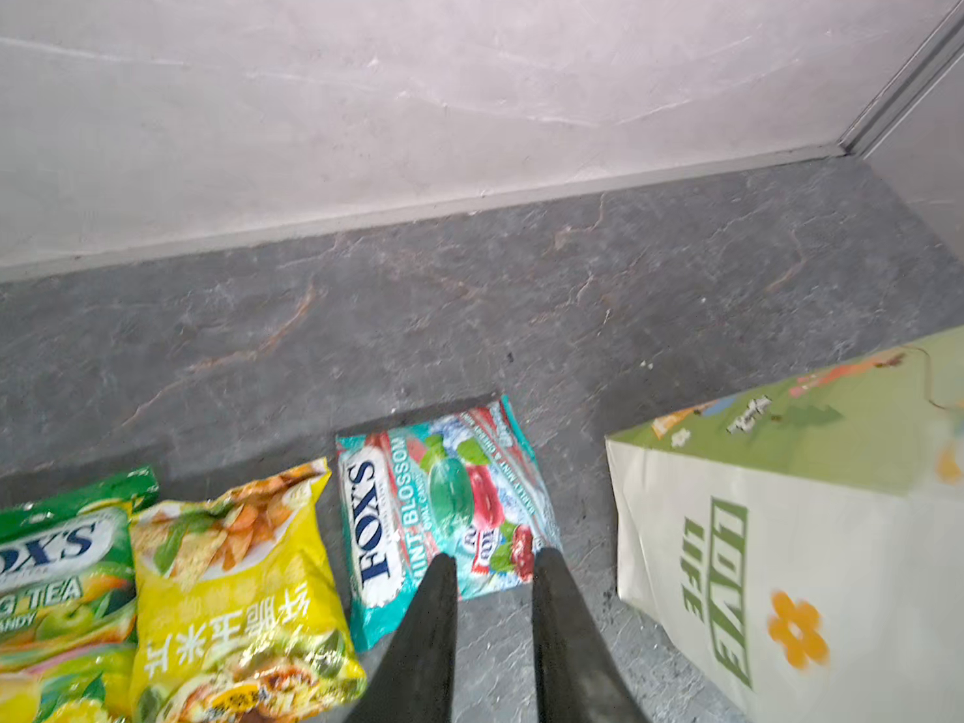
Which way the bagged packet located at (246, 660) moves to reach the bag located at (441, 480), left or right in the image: right.
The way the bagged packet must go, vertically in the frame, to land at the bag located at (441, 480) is up.
